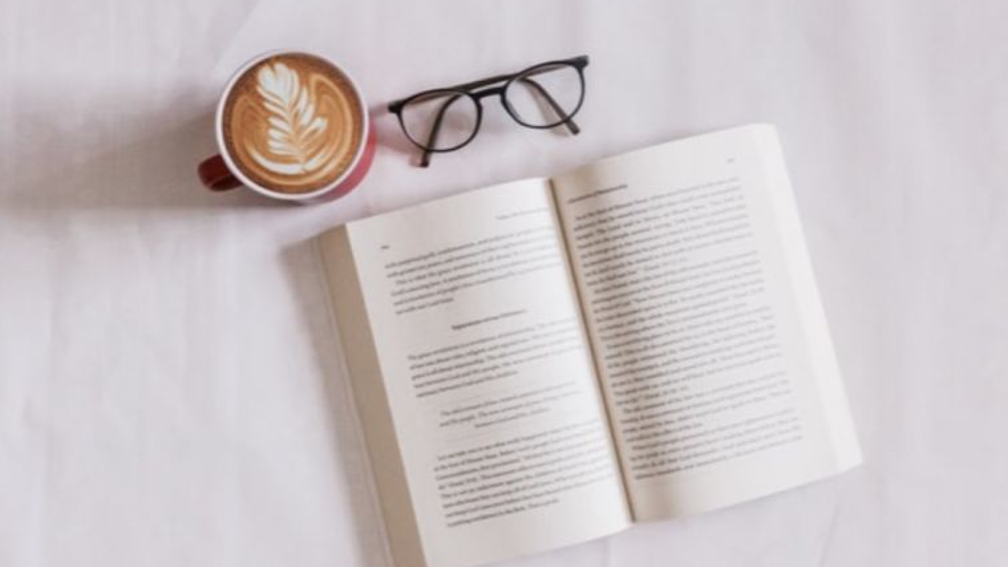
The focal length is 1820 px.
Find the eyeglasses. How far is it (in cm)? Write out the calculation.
Position in the image: (517, 98)
Endpoints: (403, 128), (583, 82)
Size in pixels = √((583 − 403)² + (128 − 82)²) = 186 px
Real size ≈ 11.2 cm
Depth = focal length × real size ÷ size in pixels = 1820 × 11.2 ÷ 186 = 109.6 cm
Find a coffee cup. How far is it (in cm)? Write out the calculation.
Position in the image: (290, 130)
Endpoints: (218, 140), (369, 121)
Size in pixels = √((369 − 218)² + (140 − 121)²) = 152 px
Real size ≈ 8.6 cm
Depth = focal length × real size ÷ size in pixels = 1820 × 8.6 ÷ 152 = 103.0 cm
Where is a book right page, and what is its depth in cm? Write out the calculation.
Position in the image: (705, 322)
Endpoints: (660, 146), (751, 497)
Size in pixels = √((751 − 660)² + (497 − 146)²) = 363 px
Real size ≈ 21.5 cm
Depth = focal length × real size ÷ size in pixels = 1820 × 21.5 ÷ 363 = 107.8 cm
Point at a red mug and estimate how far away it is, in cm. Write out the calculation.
Position in the image: (238, 177)
Endpoints: (199, 163), (375, 140)
Size in pixels = √((375 − 199)² + (163 − 140)²) = 177 px
Real size ≈ 10.1 cm
Depth = focal length × real size ÷ size in pixels = 1820 × 10.1 ÷ 177 = 103.9 cm
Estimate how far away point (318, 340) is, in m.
1.09
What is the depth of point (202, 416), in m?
1.08
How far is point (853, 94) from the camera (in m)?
1.11
